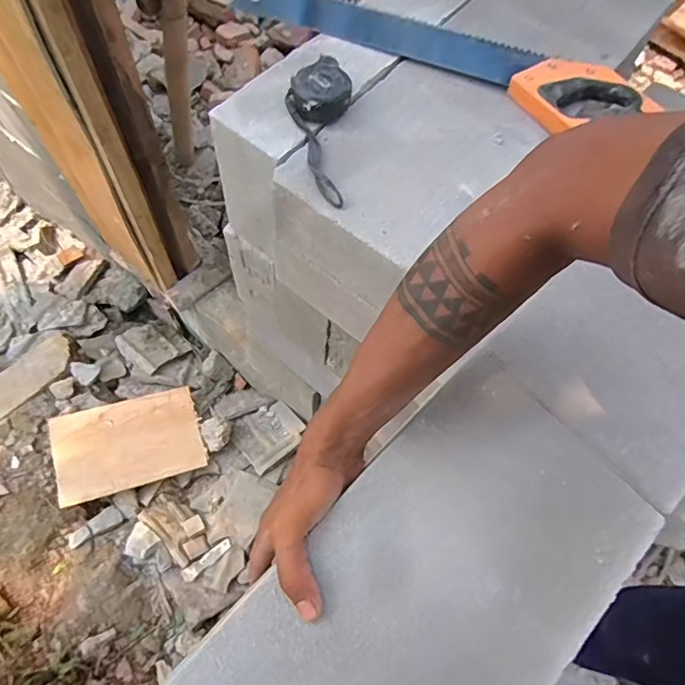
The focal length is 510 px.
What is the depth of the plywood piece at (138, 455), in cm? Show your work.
Opposite edges: (52, 464), (198, 427)
Actual size ≈ 38.7 cm
Size in the image = √((198 - 52)² + (464 - 427)²) = 151 px
Depth = focal length × actual size / size in the image = 510 × 38.7 / 151 = 130.7 cm
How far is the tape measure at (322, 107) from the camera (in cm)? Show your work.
Opposite edges: (335, 59), (324, 199)
Actual size ≈ 14.2 cm
Size in the image = √((335 - 324)² + (199 - 59)²) = 140 px
Depth = focal length × actual size / size in the image = 510 × 14.2 / 140 = 51.7 cm
